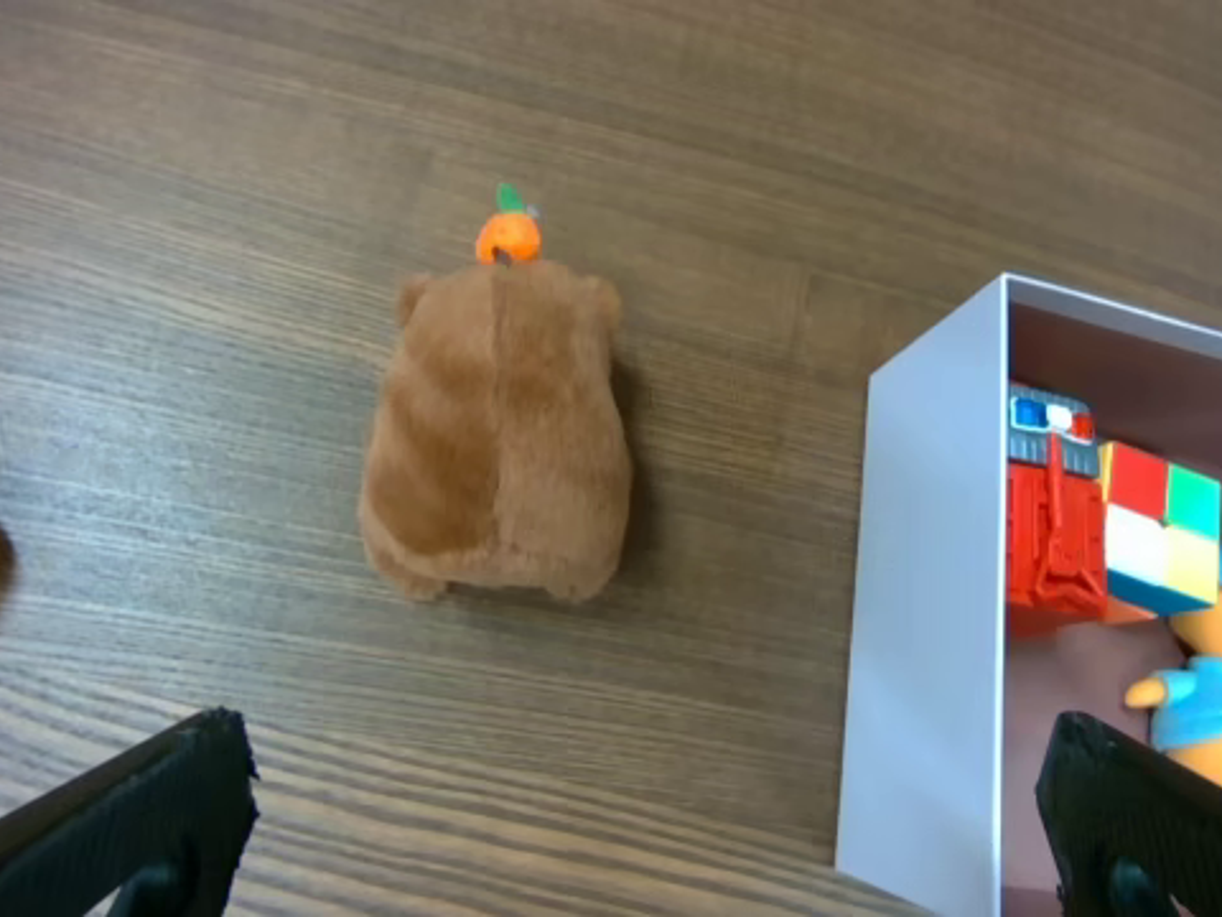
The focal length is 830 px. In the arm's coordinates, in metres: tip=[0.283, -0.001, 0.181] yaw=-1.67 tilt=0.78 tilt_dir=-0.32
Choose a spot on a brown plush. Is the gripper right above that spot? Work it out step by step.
Brown plush: pixel (500, 436)
Where the gripper would land: (521, 730)
Offset right in the image ≈ -0.015 m
Offset up in the image ≈ 0.074 m
Image right, in the arm's axes = (cos(yaw), sin(yaw)) = (cos(-1.67), sin(-1.67)) = (-0.099, -0.995)
Image up, in the arm's axes = (-sin(yaw), cos(yaw)) = (0.995, -0.099)
Move = offset right × image right + offset up × image up = -0.015 × (-0.099, -0.995) + 0.074 × (0.995, -0.099) = (0.075, 0.008) m
Goal = tip + move = (0.283, -0.001) + (0.075, 0.008) = (0.358, 0.007) m
Distance to move = √(0.075² + 0.008²) = 0.075 m
Lined up (within 0.02 m)? 0.075 ≥ 0.02, so no
